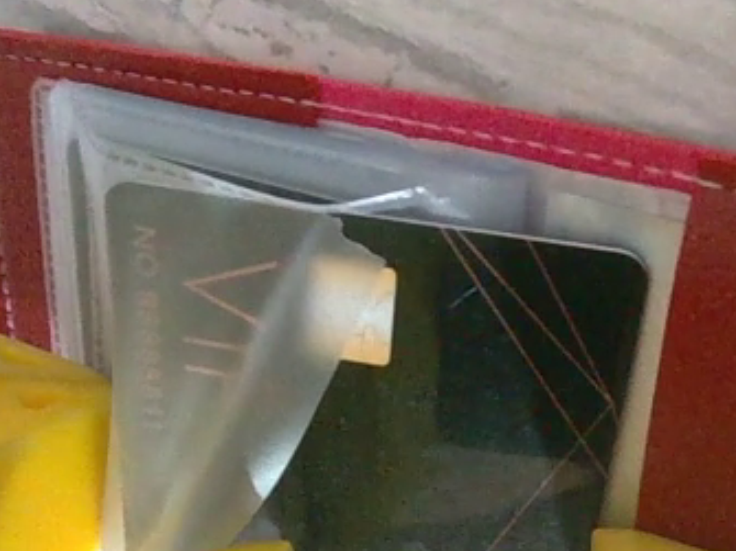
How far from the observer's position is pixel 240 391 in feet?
0.327

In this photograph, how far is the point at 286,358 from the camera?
0.096 meters

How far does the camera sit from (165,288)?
0.338ft

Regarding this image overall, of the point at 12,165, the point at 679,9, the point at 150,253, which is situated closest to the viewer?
the point at 679,9

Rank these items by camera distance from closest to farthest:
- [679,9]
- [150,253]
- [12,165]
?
1. [679,9]
2. [150,253]
3. [12,165]

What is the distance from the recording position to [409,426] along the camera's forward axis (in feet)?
0.300

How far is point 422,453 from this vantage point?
9.2cm

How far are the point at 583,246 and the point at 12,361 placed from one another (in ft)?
0.241

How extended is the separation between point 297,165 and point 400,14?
0.063 feet

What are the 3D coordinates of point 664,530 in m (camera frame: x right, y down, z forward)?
(0.030, 0.026, 0.085)

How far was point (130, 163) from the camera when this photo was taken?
4.07 inches

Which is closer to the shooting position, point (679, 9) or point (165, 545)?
point (679, 9)

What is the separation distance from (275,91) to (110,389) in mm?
45

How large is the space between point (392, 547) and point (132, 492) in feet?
0.114

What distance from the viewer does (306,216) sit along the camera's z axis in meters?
0.091

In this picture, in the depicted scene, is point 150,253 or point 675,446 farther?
point 150,253

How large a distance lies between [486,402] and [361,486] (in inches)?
0.74

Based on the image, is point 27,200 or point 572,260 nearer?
point 572,260

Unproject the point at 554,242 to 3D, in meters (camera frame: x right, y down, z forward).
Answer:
(0.018, -0.003, 0.080)

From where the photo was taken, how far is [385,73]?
9.2cm

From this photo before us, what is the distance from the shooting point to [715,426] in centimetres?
7.9

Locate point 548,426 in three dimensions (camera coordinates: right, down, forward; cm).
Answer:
(1.8, 1.5, 8.6)

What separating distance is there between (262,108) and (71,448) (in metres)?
0.045
